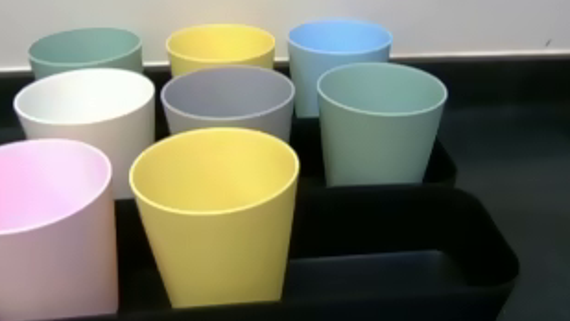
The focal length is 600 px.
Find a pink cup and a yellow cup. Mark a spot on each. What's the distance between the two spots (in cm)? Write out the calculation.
Pink cup: pixel (21, 202), depth ≈ 28.0 cm
Yellow cup: pixel (214, 176), depth ≈ 29.9 cm
Offset across the image ≈ 8.9 cm
Depth offset = 29.9 − 28.0 = 1.9 cm
Distance = √(offset across the image² + depth offset²) = √(8.9² + 1.9²) = 9.1 cm
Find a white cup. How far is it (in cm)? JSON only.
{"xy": [87, 104], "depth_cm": 35.6}
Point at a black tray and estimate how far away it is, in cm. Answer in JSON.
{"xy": [403, 268], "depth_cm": 34.7}
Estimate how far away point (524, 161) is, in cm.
43.9
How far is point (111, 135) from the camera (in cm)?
31.9
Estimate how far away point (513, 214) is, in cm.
38.4
